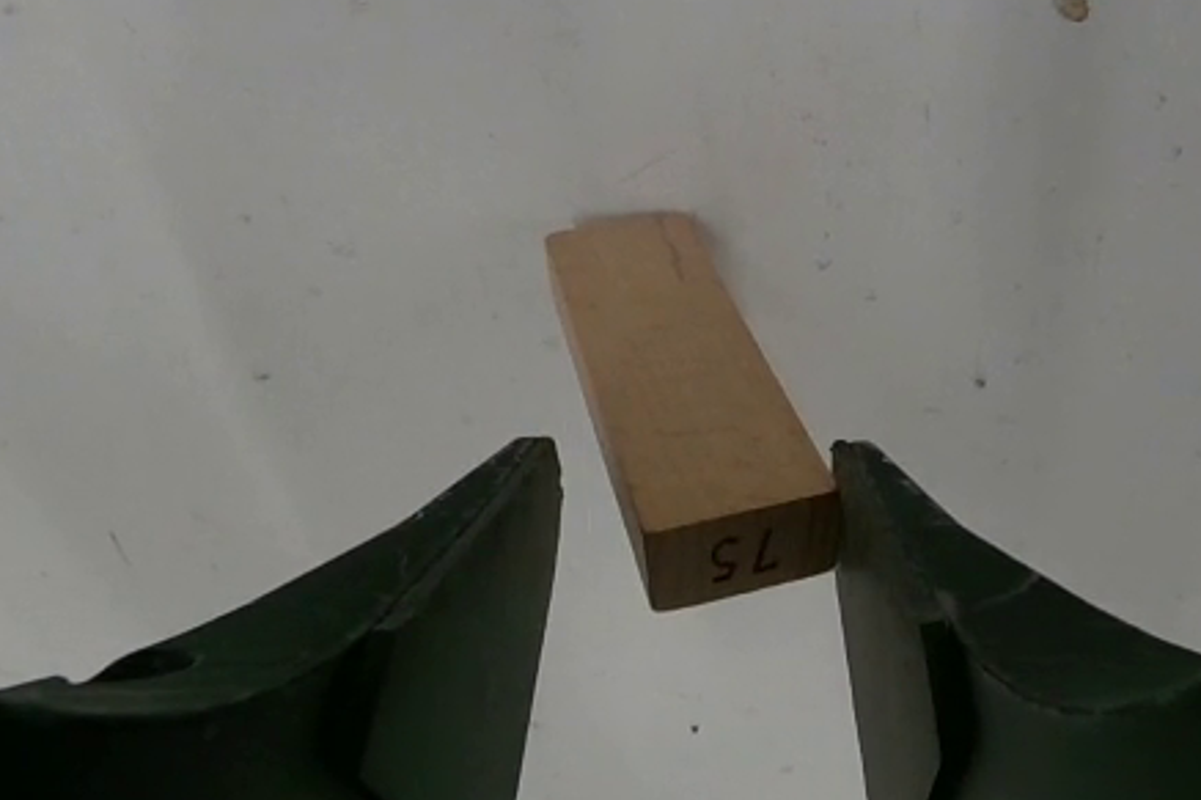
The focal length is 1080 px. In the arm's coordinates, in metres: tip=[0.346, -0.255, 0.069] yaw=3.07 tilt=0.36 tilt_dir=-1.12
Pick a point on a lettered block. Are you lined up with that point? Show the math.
Lettered block: pixel (724, 482)
Where the gripper would land: (685, 462)
Offset right in the image ≈ 0.008 m
Offset up in the image ≈ 0.007 m
Image right, in the arm's axes = (cos(yaw), sin(yaw)) = (cos(3.07), sin(3.07)) = (-0.997, 0.072)
Image up, in the arm's axes = (-sin(yaw), cos(yaw)) = (-0.072, -0.997)
Move = offset right · image right + offset up · image up = 0.008 · (-0.997, 0.072) + 0.007 · (-0.072, -0.997) = (-0.008, -0.006) m
Target = tip + move = (0.346, -0.255) + (-0.008, -0.006) = (0.338, -0.261) m
Distance to move = √((-0.008)² + (-0.006)²) = 0.010 m
Lined up (within 0.02 m)? 0.010 < 0.02, so yes
